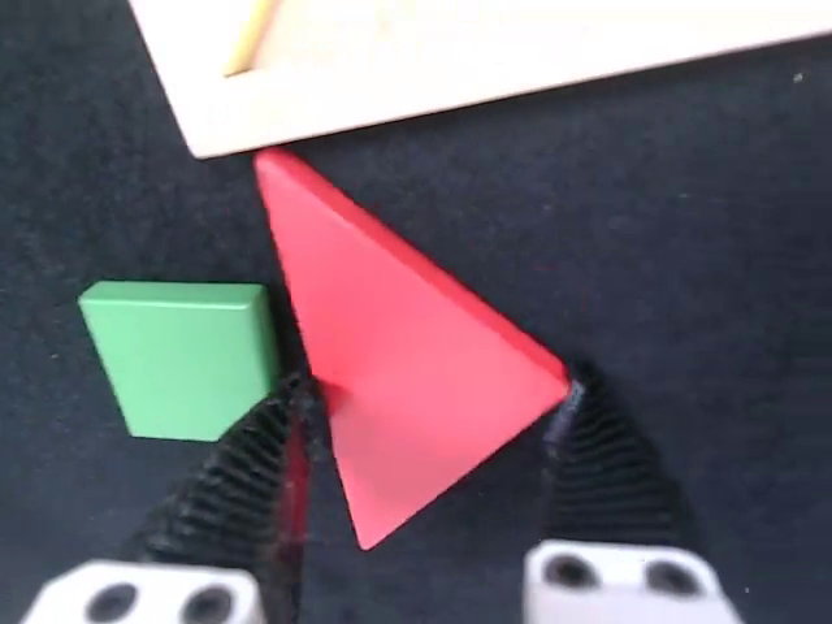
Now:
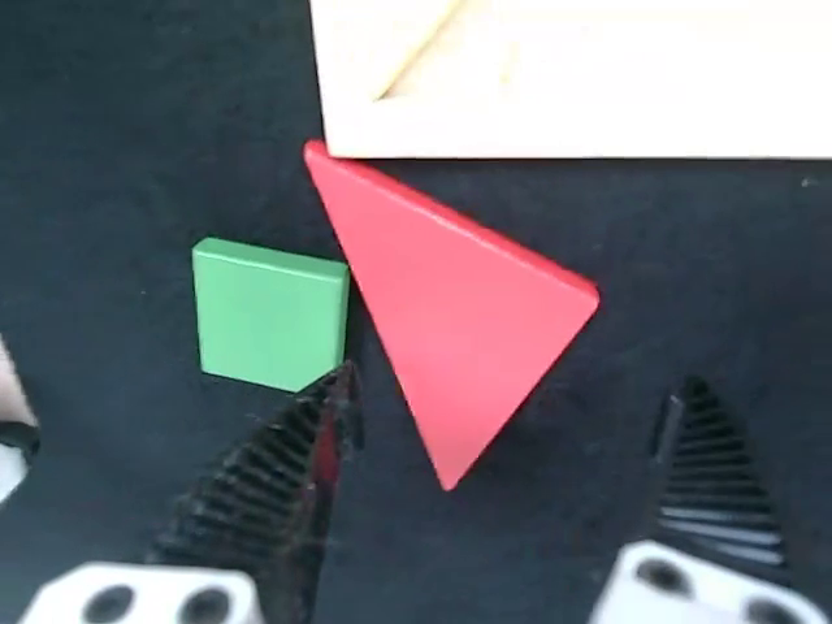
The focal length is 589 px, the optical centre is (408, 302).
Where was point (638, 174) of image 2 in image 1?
[574, 109]
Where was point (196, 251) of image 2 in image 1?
[87, 300]
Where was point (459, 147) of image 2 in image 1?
[344, 117]
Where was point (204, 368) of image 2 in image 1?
[131, 432]
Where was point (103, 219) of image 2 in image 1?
out of view
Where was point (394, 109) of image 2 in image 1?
[257, 86]
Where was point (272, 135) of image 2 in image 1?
[135, 148]
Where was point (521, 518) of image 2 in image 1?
hidden
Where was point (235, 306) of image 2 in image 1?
[143, 355]
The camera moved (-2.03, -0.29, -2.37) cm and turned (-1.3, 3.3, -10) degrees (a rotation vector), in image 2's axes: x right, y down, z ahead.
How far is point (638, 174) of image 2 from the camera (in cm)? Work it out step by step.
In image 1: (574, 109)
Lens distortion: small
Without the rotation = (574, 109) rotated by (1.3, -3.3, 10) degrees = (571, 126)
Disparity in x = 571 - 638 = -67 px
Pixels from centre = 571 - 408 = 163 px
Depth = (focal length * move right - pixels from centre * move ahead) / disparity = (589 * (-2.03) - 163 * (-2.37)) / (-67) = (-1195.67 - (-386.31)) / (-67) = -809.36 / (-67) = 12.1 cm
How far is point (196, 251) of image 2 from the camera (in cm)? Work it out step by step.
In image 1: (87, 300)
Lens distortion: small
Without the rotation = (87, 300) rotated by (1.3, -3.3, 10) degrees = (48, 226)
Disparity in x = 48 - 196 = -148 px
Pixels from centre = 48 - 408 = -360 px
Depth = (focal length * move right - pixels from centre * move ahead) / disparity = (589 * (-2.03) - (-360) * (-2.37)) / (-148) = (-1195.67 - 853.2) / (-148) = -2048.87 / (-148) = 13.8 cm
